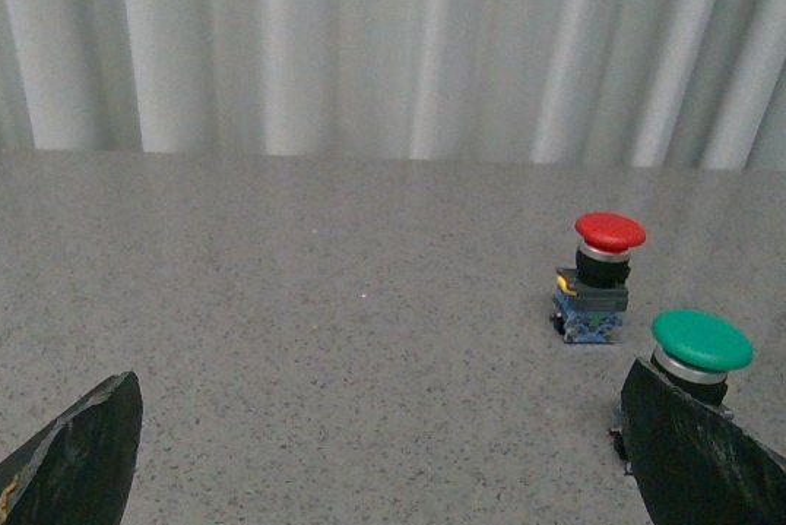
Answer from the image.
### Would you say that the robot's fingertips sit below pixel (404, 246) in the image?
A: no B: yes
B: yes

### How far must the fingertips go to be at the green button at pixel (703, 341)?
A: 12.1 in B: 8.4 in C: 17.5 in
B: 8.4 in

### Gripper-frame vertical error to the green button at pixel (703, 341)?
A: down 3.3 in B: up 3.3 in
A: down 3.3 in

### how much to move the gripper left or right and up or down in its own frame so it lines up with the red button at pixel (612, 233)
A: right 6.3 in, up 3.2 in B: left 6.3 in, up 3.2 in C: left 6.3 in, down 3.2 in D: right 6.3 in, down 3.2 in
D: right 6.3 in, down 3.2 in

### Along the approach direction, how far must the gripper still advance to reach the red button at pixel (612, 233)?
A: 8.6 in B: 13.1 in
A: 8.6 in

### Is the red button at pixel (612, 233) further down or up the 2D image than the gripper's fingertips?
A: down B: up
B: up

